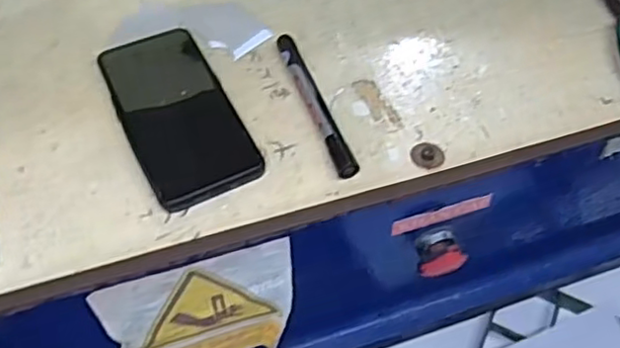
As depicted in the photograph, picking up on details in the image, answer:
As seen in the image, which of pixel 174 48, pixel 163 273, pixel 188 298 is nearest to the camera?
pixel 163 273

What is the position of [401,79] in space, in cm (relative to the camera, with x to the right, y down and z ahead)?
(7.3, -7.6, 50.4)

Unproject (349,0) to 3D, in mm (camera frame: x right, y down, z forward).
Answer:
(36, -155, 561)

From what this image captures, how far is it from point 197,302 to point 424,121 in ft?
0.688

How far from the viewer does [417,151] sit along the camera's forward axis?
46.0cm

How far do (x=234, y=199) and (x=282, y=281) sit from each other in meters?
0.076

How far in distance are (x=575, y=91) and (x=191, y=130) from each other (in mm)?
300

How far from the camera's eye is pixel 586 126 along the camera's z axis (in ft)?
1.534

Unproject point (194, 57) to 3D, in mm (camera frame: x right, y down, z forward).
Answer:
(-90, -91, 509)

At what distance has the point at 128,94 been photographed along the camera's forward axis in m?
0.489

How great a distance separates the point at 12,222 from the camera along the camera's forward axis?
1.441 ft

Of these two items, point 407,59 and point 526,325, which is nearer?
point 407,59

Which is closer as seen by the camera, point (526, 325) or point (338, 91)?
point (338, 91)

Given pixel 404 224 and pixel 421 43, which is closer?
pixel 404 224

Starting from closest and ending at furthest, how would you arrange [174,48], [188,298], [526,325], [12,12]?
[188,298] → [174,48] → [12,12] → [526,325]

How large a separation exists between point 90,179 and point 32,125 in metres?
0.071

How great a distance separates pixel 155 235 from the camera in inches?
17.06

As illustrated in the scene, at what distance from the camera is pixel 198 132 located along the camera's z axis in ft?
1.544

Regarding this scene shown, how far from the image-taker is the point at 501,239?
1.828 ft

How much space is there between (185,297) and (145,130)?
0.121 metres

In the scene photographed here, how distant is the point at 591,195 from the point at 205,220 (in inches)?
13.14

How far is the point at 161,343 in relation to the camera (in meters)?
0.492

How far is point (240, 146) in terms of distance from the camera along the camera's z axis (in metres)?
0.464
